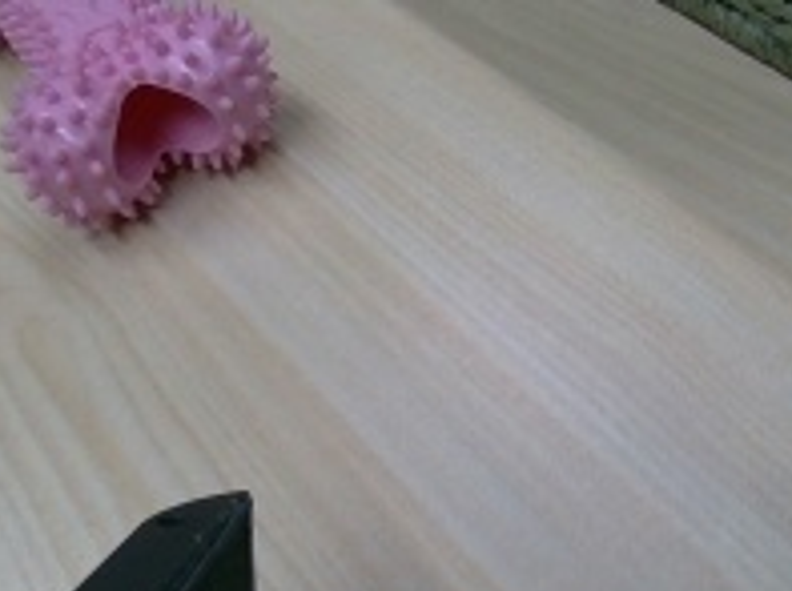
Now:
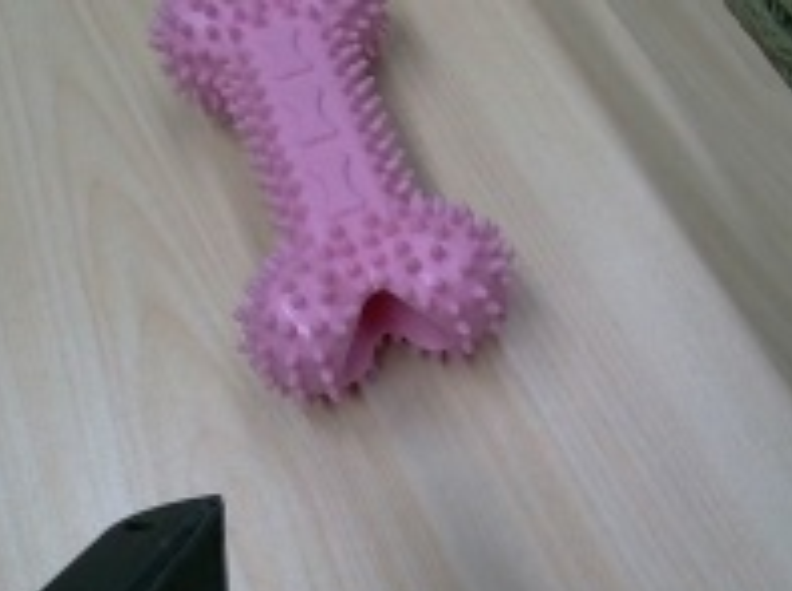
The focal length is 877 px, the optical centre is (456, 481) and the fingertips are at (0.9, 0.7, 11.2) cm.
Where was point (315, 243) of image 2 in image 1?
[68, 58]
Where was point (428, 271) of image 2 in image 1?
[179, 50]
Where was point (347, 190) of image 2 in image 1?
[94, 13]
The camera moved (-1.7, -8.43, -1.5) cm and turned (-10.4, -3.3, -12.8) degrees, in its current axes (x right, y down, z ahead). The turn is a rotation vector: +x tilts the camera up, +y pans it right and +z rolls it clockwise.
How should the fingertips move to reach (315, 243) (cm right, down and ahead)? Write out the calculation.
Same point in image 1: (68, 58)
Lens distortion: small
With the camera's turn undone = (68, 58) rotated by (10.4, 3.3, 12.8) degrees = (215, -228)
Disparity in y = -228 - 243 = -471 px
Pixels from centre = -228 - 481 = -709 px
Depth = (focal length * move down - pixels from centre * move ahead) / disparity = (877 * (-8.43) - (-709) * (-1.5)) / (-471) = (-7393.11 - 1063.5) / (-471) = -8456.61 / (-471) = 18.0 cm
Right of the camera = (x - centre x) * depth / focal length = (315 - 456) * 18.0 / 877 = -2.9 cm
Down from the camera = (y - centre y) * depth / focal length = (243 - 481) * 18.0 / 877 = -4.9 cm
Offset = (right, down, depth) - fingertips = (-2.9, -4.9, 18.0) - (0.9, 0.7, 11.2) = (-3.8, -5.6, 6.8) cm
Between the fingers? no
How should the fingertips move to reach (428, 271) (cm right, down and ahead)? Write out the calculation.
Same point in image 1: (179, 50)
Lens distortion: small
With the camera's turn undone = (179, 50) rotated by (10.4, 3.3, 12.8) degrees = (335, -214)
Disparity in y = -214 - 271 = -485 px
Pixels from centre = -214 - 481 = -695 px
Depth = (focal length * move down - pixels from centre * move ahead) / disparity = (877 * (-8.43) - (-695) * (-1.5)) / (-485) = (-7393.11 - 1042.5) / (-485) = -8435.61 / (-485) = 17.4 cm
Right of the camera = (x - centre x) * depth / focal length = (428 - 456) * 17.4 / 877 = -0.6 cm
Down from the camera = (y - centre y) * depth / focal length = (271 - 481) * 17.4 / 877 = -4.2 cm
Offset = (right, down, depth) - fingertips = (-0.6, -4.2, 17.4) - (0.9, 0.7, 11.2) = (-1.5, -4.9, 6.2) cm
Between the fingers? no
